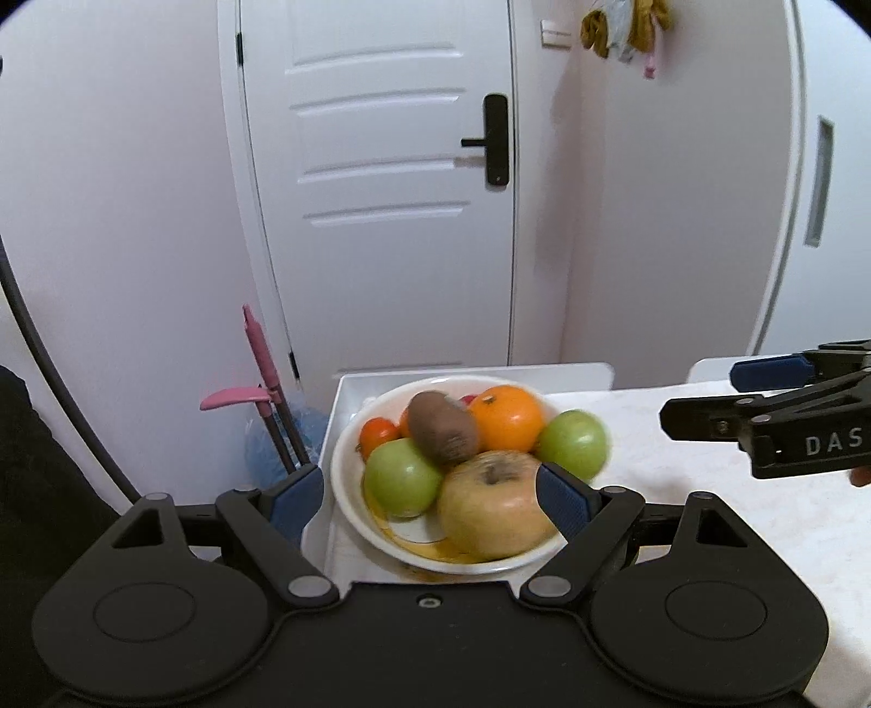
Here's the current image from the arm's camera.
[request] Looking at this picture, how long is the kiwi?
1. 2.2 inches 2. 3.7 inches
[reply] 1
[request] Find the true width of the kiwi.
1. 0.2 inches 2. 1.5 inches 3. 0.4 inches 4. 0.8 inches
[reply] 2
[request] Between the kiwi and the black handle at [494, 141], which is at greater depth?
1. the kiwi 2. the black handle
[reply] 2
[request] So how far away from us is the white bowl in this picture?
1. 11.9 inches 2. 8.4 inches
[reply] 1
